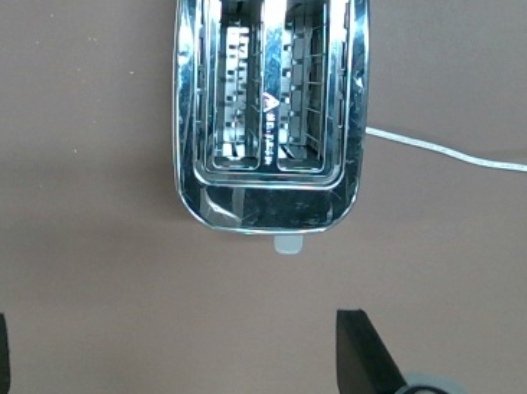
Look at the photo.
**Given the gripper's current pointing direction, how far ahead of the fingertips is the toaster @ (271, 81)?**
28.5 cm

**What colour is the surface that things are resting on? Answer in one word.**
Brown

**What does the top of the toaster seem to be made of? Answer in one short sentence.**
It seems to be made of shiny metal.

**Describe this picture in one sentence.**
A shiny two-slot toaster with a pale cord sits on a plain brownish surface, seen from above, with dark gripper parts at the bottom edge.

